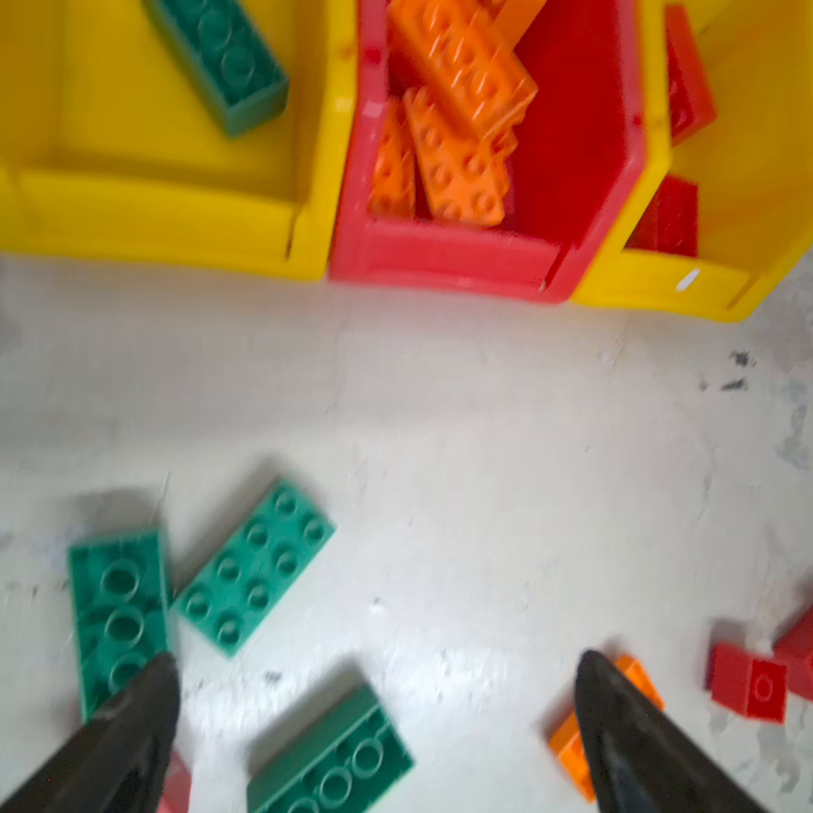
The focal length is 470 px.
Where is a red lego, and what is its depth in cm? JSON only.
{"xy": [748, 682], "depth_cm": 25.8}
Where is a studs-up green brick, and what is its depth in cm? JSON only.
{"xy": [209, 30], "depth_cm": 19.8}
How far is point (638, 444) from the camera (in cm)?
27.7
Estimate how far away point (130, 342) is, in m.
0.201
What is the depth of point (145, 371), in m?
0.202
